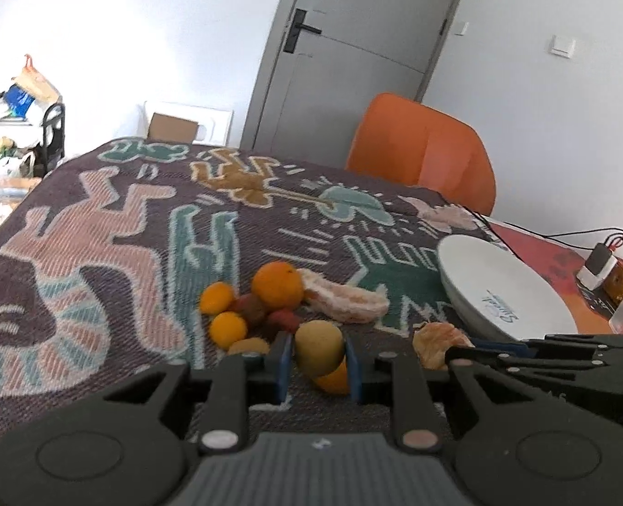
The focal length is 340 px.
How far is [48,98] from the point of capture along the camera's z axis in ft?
3.810

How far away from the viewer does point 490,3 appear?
44.72 inches

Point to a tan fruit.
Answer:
(318,349)

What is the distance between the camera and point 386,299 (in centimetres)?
29.8

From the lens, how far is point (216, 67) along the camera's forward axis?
1430 mm

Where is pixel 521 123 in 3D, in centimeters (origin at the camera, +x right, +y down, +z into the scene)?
(79.1, -49.6, 104.3)

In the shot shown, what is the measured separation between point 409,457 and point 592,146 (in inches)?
45.74

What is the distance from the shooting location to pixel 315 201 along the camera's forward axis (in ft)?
1.459

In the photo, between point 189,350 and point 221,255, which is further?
point 221,255

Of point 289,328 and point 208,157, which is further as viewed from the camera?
point 208,157

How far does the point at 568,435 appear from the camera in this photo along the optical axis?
0.155 ft

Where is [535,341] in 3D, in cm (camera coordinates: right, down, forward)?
(15.9, 6.2, 19.8)

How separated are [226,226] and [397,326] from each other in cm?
18.9

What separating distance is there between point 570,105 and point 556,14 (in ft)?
1.381

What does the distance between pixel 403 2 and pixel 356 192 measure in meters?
1.534

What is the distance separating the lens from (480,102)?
1264 mm

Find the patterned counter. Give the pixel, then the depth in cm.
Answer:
(96, 246), 25.2 cm

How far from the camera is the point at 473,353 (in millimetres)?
195

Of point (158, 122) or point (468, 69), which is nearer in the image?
point (468, 69)
